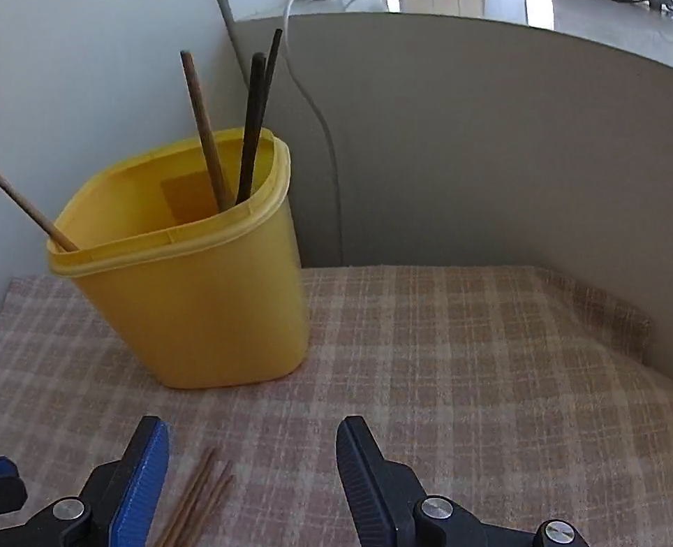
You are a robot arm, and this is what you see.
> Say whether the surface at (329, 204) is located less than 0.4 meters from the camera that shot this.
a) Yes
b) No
b
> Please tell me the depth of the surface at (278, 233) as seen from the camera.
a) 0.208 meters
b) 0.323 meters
a
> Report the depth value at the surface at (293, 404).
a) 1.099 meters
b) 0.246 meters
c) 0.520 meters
b
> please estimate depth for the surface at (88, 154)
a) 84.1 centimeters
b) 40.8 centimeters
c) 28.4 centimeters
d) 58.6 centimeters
b
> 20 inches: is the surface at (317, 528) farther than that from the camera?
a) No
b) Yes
a
